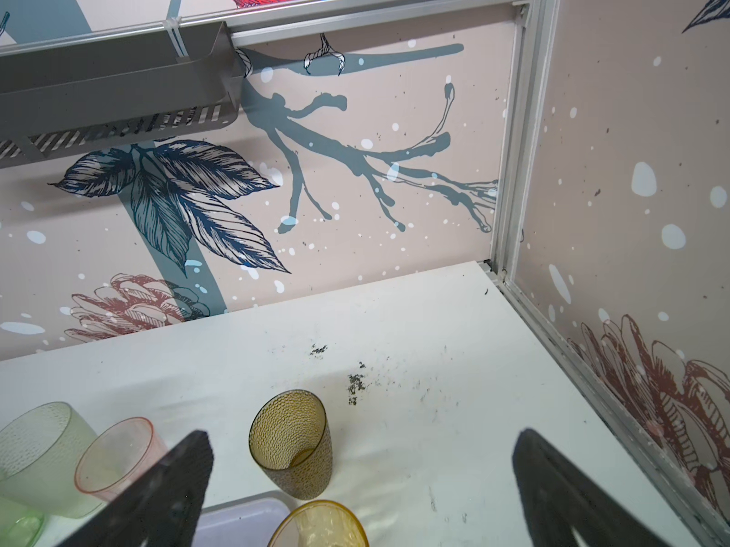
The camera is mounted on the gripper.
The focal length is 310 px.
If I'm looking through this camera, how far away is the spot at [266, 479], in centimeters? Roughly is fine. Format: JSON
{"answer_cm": 36}

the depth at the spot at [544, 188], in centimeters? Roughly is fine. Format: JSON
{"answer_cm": 48}

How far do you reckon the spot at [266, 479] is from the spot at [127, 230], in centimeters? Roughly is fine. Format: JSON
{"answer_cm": 44}

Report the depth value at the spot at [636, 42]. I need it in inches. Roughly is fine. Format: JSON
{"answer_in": 12}

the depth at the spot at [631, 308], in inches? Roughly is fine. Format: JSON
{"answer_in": 14}

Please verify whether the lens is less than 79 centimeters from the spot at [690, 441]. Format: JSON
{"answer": true}

